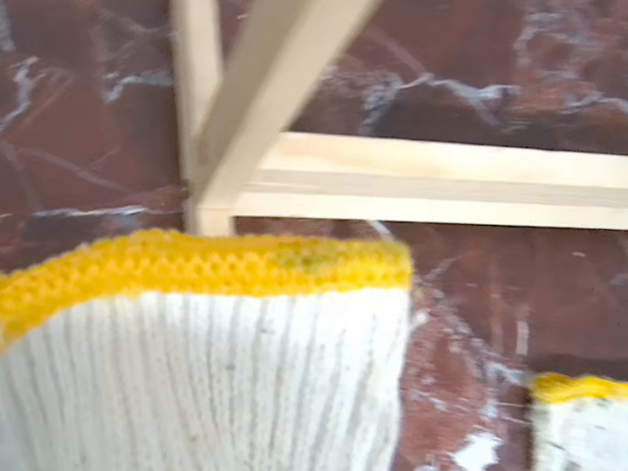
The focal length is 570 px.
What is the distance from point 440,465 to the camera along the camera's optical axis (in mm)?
238

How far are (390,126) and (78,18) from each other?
138 mm

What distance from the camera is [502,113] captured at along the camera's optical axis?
11.62 inches

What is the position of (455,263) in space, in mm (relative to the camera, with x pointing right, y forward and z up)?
(56, 265, -13)

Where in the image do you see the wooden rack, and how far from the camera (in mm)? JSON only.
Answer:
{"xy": [515, 187], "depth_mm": 238}

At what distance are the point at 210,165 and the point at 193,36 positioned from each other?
59 millimetres

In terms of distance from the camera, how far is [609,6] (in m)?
0.337

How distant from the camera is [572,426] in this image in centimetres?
25.5

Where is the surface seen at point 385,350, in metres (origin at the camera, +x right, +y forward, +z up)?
(0.010, 0.092, -0.017)

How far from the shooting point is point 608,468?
0.839 feet

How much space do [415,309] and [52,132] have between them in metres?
0.161

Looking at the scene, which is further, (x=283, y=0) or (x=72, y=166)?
(x=72, y=166)

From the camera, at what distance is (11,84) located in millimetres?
206

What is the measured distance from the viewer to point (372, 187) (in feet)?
0.734

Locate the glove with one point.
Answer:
(195, 434)

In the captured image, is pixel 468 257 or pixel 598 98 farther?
pixel 598 98

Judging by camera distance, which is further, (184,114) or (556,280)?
(556,280)

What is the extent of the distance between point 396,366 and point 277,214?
138mm

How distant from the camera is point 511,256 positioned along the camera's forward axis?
0.277 m
